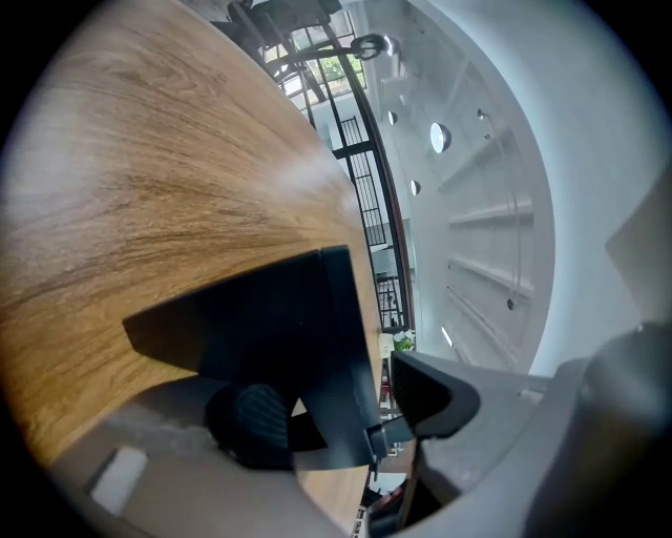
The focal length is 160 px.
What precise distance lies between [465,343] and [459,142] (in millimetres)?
4674

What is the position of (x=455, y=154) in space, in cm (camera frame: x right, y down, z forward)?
(261.9, -260.3, 262.1)

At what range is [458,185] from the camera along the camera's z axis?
299.0 centimetres

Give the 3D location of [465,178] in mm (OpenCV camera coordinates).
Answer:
(2785, -2029, 2640)

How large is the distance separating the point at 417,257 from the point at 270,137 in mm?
4990

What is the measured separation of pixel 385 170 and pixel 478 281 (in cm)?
370.2

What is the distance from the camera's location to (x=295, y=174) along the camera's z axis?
0.704ft

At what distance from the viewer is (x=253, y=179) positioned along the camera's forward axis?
0.134 meters

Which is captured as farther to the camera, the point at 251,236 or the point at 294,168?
the point at 294,168

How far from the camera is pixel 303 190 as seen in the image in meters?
0.235

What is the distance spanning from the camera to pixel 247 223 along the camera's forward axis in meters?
0.125

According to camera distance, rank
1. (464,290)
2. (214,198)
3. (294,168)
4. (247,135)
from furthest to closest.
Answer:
1. (464,290)
2. (294,168)
3. (247,135)
4. (214,198)

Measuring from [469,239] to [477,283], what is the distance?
1067 millimetres

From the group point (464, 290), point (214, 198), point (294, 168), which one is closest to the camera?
point (214, 198)

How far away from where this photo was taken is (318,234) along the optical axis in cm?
26.6

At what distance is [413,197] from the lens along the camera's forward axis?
4.059 metres

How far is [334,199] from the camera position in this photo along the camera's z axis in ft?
1.279

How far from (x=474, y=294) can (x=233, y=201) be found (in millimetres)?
4490

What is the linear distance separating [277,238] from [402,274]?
0.855 metres

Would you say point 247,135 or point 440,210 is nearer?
point 247,135

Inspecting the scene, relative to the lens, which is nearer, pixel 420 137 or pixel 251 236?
pixel 251 236

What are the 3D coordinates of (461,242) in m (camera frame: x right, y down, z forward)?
(3.190, -0.732, 3.500)

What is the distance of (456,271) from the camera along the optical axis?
3.841m
